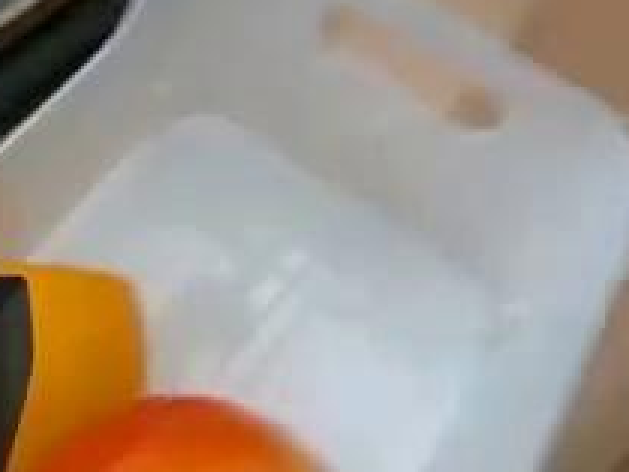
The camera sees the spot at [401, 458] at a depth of 27.3 centimeters.
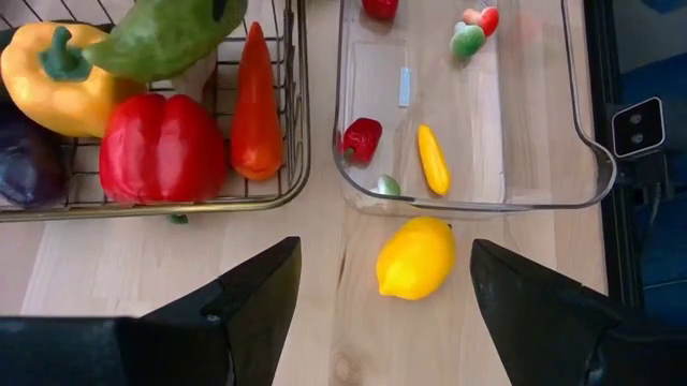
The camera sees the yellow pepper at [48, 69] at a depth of 22.6 centimeters.
